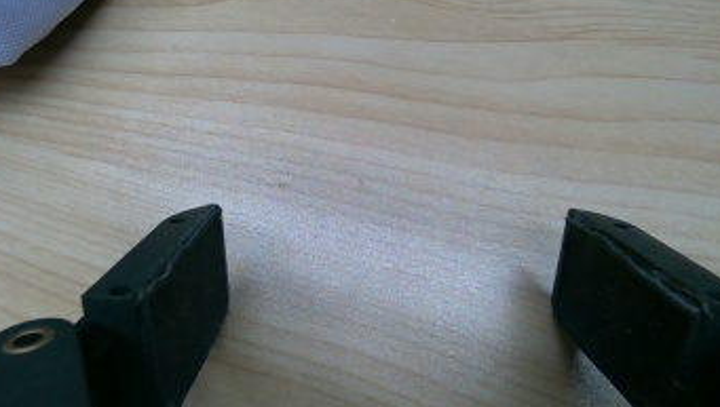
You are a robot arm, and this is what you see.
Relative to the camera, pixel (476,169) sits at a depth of 12 centimeters.
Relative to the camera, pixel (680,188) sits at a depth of 12 centimeters.
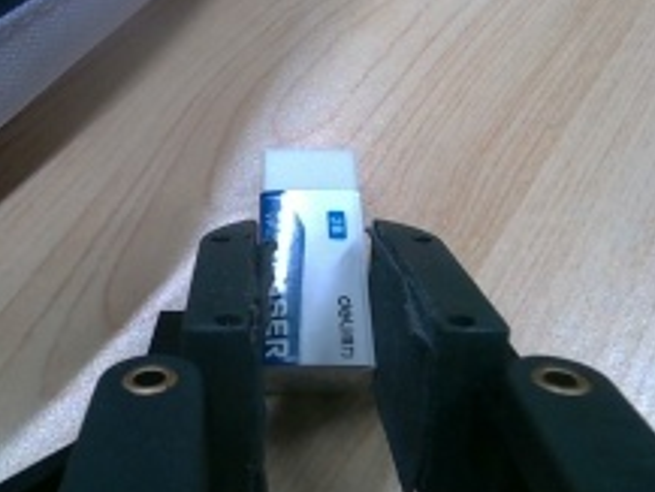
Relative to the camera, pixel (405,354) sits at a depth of 8 centimeters.
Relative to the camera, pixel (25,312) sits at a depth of 11 centimeters.
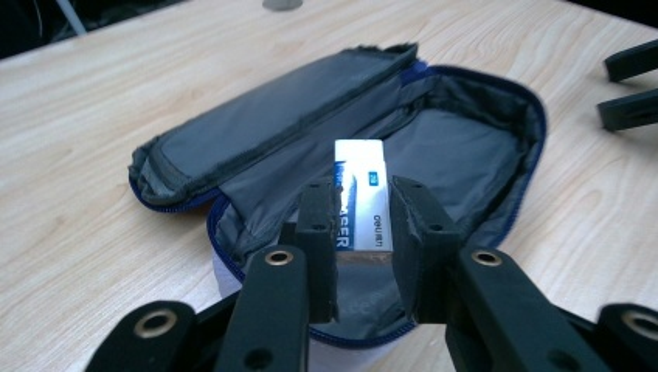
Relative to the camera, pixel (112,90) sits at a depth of 31 centimeters.
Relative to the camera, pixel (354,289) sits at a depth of 19 centimeters.
